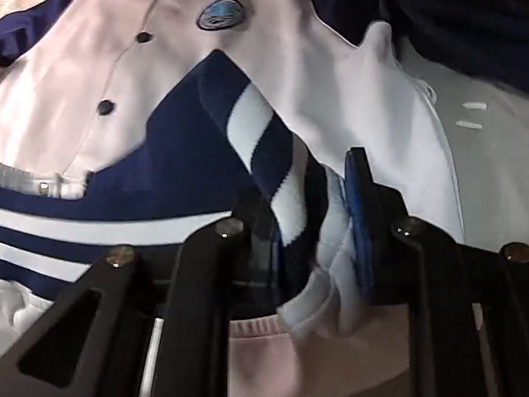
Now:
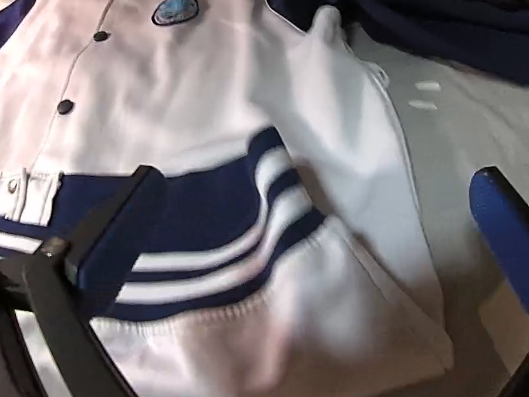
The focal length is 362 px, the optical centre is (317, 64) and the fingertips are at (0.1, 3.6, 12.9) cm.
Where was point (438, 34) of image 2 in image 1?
[485, 53]
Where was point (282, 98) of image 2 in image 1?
[331, 111]
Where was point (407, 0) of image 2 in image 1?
[456, 17]
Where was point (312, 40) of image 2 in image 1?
[364, 54]
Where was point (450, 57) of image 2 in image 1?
[496, 77]
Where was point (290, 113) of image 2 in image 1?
[339, 127]
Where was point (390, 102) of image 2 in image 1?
[439, 121]
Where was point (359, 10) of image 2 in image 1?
[408, 25]
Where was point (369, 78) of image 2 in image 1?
[419, 95]
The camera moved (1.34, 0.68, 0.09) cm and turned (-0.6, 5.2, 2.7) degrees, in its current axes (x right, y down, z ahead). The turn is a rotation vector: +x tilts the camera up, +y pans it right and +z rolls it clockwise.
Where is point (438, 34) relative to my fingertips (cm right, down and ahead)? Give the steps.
In image 1: (485, 53)
Lens distortion: too large to triangulate
Depth ~ 29.0 cm
Right of the camera ~ 10.1 cm
Down from the camera ~ -2.5 cm
From the fingertips = (right, down, depth) - fingertips = (10.1, -2.5, 29.0) - (0.1, 3.6, 12.9) = (10.0, -6.1, 16.1) cm
Between the fingers? no
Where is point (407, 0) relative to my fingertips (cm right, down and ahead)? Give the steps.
In image 1: (456, 17)
Lens distortion: too large to triangulate
Depth ~ 30.8 cm
Right of the camera ~ 7.9 cm
Down from the camera ~ -5.6 cm
From the fingertips = (right, down, depth) - fingertips = (7.9, -5.6, 30.8) - (0.1, 3.6, 12.9) = (7.8, -9.2, 17.9) cm
Between the fingers? no
